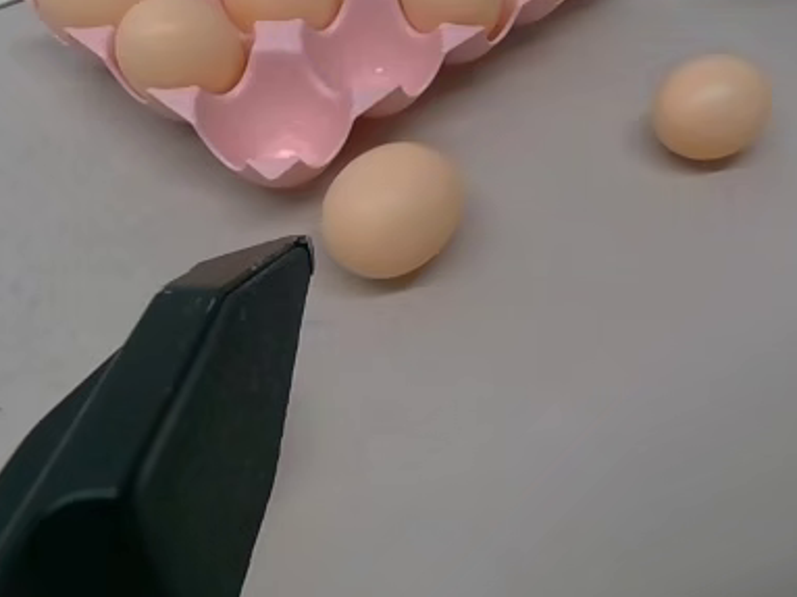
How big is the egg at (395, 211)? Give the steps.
Real size ≈ 4.1 cm
Edges: (321, 211), (460, 211)
Apparent size = 460 - 321 = 139 px
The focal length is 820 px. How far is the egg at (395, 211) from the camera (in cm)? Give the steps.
Depth = focal length × real size / apparent size = 820 × 4.1 / 139 = 24.2 cm
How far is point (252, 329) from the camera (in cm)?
8.1
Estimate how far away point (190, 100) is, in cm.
25.3
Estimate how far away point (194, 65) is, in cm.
26.1
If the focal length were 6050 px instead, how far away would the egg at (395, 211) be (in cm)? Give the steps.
Depth = focal length × real size / apparent size = 6050 × 4.1 / 139 = 178.5 cm
